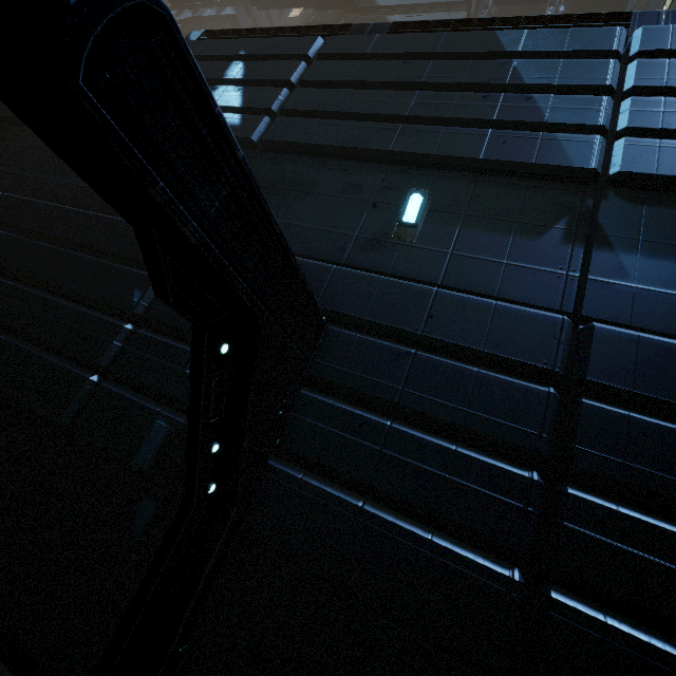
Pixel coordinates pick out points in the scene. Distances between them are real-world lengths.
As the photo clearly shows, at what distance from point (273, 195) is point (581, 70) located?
5.64 meters

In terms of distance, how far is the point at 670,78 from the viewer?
5.20 m

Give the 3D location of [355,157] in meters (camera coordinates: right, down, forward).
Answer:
(0.32, -3.27, 6.14)

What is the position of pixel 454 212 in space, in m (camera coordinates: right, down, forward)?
(1.81, -1.94, 5.25)

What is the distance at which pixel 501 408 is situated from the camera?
12.3 feet

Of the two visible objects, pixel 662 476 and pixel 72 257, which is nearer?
pixel 662 476

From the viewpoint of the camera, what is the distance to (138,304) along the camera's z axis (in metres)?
5.54

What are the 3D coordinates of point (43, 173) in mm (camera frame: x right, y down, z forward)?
(-7228, -4036, 8305)

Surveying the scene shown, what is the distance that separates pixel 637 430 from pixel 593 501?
866 mm

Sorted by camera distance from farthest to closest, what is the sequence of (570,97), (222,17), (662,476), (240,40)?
(222,17), (240,40), (570,97), (662,476)

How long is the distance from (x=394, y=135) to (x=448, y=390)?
4637 millimetres

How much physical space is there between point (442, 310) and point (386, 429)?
1.69 metres

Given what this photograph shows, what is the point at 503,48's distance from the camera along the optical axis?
6.34 metres

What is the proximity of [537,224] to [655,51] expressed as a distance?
154 inches

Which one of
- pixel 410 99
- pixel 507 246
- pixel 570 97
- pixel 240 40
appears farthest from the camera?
pixel 240 40

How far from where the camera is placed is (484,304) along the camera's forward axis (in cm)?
429

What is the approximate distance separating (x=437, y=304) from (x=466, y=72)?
4.97 metres

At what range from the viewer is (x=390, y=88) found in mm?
6668

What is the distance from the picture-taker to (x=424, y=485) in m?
3.59

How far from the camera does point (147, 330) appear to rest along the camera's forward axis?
5367mm

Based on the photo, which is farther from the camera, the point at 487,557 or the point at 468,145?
the point at 468,145

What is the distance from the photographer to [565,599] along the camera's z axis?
3.00 metres

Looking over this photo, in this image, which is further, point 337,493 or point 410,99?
point 410,99
